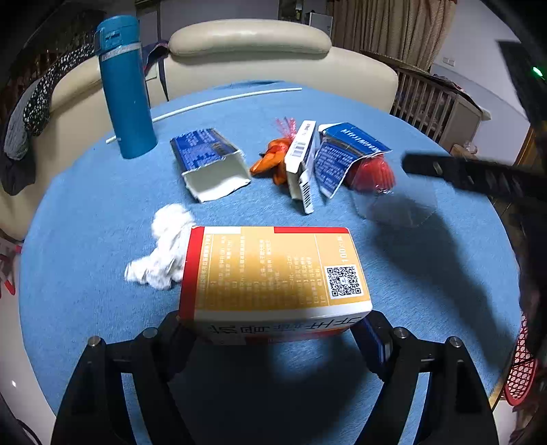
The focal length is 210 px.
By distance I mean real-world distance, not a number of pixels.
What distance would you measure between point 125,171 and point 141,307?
0.673 ft

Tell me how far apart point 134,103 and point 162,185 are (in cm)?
13.9

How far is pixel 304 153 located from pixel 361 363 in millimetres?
169

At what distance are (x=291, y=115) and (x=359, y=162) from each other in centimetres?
23.7

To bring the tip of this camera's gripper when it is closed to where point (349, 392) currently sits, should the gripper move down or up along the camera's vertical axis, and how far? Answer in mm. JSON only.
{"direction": "down", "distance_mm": 62}

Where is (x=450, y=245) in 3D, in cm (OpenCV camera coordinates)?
(20.0, 1.3, 17.3)

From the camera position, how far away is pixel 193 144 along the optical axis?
0.624 feet

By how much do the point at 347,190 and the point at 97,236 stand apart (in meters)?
0.269

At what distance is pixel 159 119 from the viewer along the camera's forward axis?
346 mm

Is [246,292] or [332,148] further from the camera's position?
[332,148]

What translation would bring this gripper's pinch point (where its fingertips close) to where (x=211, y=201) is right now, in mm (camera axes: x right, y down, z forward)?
(-58, -66, 61)

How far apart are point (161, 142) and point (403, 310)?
375 millimetres

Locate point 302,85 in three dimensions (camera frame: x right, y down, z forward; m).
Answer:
(0.097, -0.489, 0.561)

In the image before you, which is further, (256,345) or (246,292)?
(256,345)

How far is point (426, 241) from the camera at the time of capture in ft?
0.572

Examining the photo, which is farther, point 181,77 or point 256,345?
point 181,77

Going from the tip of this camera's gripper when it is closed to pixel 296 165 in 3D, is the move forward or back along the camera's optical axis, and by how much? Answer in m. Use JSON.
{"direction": "forward", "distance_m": 0.033}

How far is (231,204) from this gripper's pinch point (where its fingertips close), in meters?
0.094

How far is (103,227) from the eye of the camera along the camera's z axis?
0.164m

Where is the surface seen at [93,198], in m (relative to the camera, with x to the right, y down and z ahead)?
(-0.229, -0.046, 0.192)

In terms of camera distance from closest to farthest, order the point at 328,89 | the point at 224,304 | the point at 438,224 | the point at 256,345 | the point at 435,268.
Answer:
the point at 224,304, the point at 256,345, the point at 435,268, the point at 438,224, the point at 328,89

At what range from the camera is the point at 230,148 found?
17.9cm

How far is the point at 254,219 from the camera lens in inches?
7.06

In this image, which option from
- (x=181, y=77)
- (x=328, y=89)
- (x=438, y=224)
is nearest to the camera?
(x=438, y=224)

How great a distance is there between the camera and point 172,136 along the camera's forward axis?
0.944 ft

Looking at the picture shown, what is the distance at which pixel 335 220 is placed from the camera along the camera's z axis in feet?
0.602

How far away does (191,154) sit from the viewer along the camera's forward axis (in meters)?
0.173
